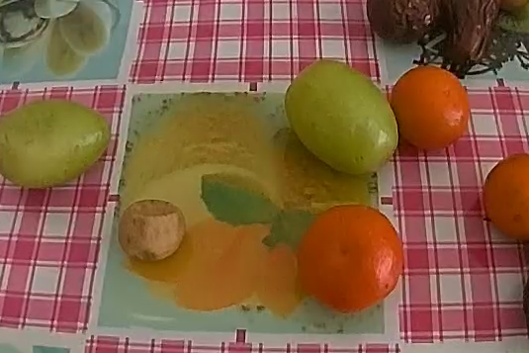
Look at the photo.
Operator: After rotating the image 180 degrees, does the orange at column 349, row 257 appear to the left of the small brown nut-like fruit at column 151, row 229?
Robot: yes
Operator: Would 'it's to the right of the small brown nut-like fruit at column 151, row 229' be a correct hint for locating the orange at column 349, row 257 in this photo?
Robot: yes
